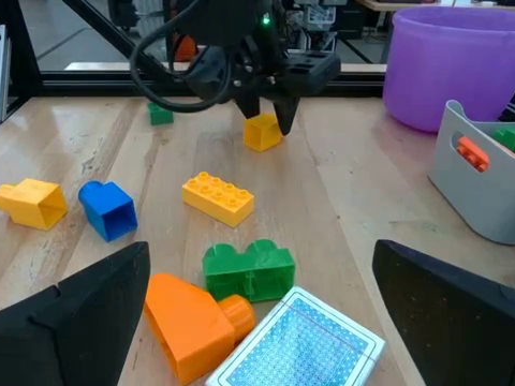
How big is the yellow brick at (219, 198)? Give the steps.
Actual size ≈ 6.6 cm
Edges: (187, 181), (249, 214)
Apparent size = √((249 - 187)² + (214 - 181)²) = 70 px
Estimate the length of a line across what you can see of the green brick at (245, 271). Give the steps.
Actual size ≈ 6.2 cm
Edges: (204, 276), (294, 266)
Apparent size = √((294 - 204)² + (276 - 266)²) = 91 px
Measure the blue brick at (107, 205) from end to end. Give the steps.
Actual size ≈ 5.5 cm
Edges: (96, 181), (121, 235)
Apparent size = √((121 - 96)² + (235 - 181)²) = 60 px
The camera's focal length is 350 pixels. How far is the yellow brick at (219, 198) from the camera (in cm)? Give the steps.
Distance from the camera = focal length × actual size / apparent size = 350 × 6.6 / 70 = 33.0 cm
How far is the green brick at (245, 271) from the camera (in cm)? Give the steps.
Distance from the camera = focal length × actual size / apparent size = 350 × 6.2 / 91 = 23.8 cm
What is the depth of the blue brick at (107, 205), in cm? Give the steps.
Distance from the camera = focal length × actual size / apparent size = 350 × 5.5 / 60 = 32.1 cm
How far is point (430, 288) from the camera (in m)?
0.079
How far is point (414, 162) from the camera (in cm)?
41.1
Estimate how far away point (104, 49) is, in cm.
312.0
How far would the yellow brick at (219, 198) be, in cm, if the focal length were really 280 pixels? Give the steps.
Distance from the camera = focal length × actual size / apparent size = 280 × 6.6 / 70 = 26.4 cm
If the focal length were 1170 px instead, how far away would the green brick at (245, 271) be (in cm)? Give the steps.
Distance from the camera = focal length × actual size / apparent size = 1170 × 6.2 / 91 = 79.7 cm
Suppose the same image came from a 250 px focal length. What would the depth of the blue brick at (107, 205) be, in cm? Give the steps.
Distance from the camera = focal length × actual size / apparent size = 250 × 5.5 / 60 = 22.9 cm
